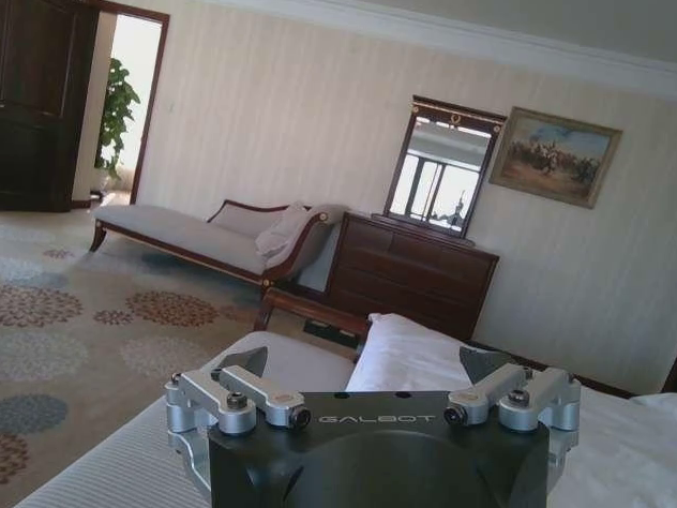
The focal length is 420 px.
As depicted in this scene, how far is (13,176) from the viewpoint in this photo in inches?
149.52

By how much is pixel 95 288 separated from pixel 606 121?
150.07 inches

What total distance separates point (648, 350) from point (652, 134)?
5.421 ft

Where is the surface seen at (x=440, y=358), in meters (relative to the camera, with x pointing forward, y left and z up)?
(1.390, -0.339, -0.346)

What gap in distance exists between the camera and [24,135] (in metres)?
3.777

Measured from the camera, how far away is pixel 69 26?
3834 mm

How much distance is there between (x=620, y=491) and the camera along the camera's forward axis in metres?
0.913

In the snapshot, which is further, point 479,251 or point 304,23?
point 304,23

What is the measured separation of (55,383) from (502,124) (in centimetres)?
326.1

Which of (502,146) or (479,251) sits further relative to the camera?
(502,146)

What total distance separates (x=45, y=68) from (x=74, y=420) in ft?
11.686

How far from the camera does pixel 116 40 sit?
13.915 ft

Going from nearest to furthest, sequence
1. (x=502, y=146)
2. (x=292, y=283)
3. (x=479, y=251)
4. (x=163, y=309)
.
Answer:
1. (x=163, y=309)
2. (x=479, y=251)
3. (x=502, y=146)
4. (x=292, y=283)

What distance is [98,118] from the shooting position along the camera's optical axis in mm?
4417

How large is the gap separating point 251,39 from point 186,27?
628mm

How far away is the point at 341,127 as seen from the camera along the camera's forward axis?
3.584 metres

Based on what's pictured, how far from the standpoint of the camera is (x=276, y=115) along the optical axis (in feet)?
12.117

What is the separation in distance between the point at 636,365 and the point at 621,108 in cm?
198.7

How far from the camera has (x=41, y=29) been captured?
3636 mm

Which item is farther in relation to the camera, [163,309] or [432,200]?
[432,200]

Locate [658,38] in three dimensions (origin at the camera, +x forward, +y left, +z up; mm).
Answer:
(2700, -2057, 1389)

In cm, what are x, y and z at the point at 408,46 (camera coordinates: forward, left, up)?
(339.3, -56.5, 166.7)

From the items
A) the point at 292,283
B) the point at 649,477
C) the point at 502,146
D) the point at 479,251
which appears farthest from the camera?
the point at 292,283
